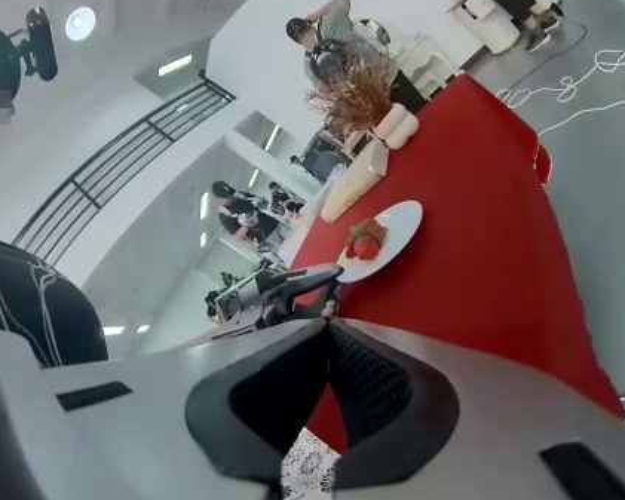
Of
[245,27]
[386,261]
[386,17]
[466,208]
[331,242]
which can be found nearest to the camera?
[466,208]

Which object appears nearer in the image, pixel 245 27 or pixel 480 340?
pixel 480 340

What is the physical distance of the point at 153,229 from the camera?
313.1 centimetres

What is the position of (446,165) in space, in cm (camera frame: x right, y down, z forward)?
(18.7, -11.4, 26.6)

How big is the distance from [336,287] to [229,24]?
4314mm

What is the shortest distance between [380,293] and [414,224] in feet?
0.301

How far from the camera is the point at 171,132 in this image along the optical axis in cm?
302.9

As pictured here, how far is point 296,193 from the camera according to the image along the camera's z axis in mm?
3618

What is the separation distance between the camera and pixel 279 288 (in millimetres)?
302

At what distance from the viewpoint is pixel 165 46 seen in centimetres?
289.0

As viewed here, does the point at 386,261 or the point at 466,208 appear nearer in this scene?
the point at 466,208

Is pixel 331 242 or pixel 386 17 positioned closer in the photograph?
pixel 331 242

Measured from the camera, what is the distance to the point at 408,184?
0.337 metres

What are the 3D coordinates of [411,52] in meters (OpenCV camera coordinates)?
(1.146, -2.282, 1.846)

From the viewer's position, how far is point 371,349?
84mm

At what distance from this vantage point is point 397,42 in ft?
6.232

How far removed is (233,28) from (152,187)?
108.38 inches

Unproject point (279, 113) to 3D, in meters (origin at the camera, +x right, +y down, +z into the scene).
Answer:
(-0.601, -2.320, 3.394)

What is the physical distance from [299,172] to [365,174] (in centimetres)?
335.2

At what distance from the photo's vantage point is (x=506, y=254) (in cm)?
13.5

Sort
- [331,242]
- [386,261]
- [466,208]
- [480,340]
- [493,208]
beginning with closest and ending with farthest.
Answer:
[480,340]
[493,208]
[466,208]
[386,261]
[331,242]

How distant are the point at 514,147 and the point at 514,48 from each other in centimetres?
262.5

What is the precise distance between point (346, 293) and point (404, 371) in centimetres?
26.7
